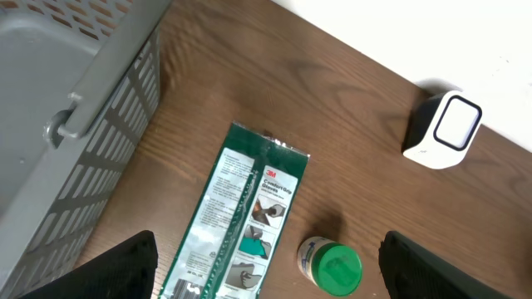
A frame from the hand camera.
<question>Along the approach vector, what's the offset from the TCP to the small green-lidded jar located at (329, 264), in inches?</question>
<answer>~7.2 inches</answer>
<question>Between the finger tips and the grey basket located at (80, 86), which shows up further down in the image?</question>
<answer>the finger tips</answer>
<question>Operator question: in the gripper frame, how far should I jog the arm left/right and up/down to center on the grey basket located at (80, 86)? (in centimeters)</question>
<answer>left 9.5 centimeters; up 4.1 centimeters</answer>
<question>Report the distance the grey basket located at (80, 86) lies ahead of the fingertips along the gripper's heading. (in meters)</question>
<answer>~0.066 meters</answer>
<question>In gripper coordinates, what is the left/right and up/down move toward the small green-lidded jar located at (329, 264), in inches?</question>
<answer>right 3.2 inches; down 8.7 inches</answer>
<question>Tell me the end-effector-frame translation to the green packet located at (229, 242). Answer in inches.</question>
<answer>left 2.2 inches; down 8.8 inches; forward 8.8 inches</answer>
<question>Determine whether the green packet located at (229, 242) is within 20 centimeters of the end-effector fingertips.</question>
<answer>no</answer>
